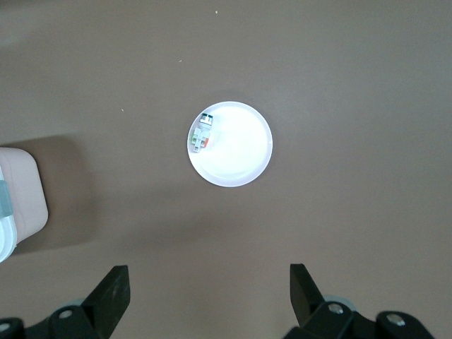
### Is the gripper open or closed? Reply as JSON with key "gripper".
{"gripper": "open"}

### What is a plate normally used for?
Serving or holding food

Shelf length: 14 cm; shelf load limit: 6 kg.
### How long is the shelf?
14 cm

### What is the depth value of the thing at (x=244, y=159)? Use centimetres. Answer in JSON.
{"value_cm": 60.8}

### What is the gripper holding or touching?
The gripper isn't holding or touching anything.

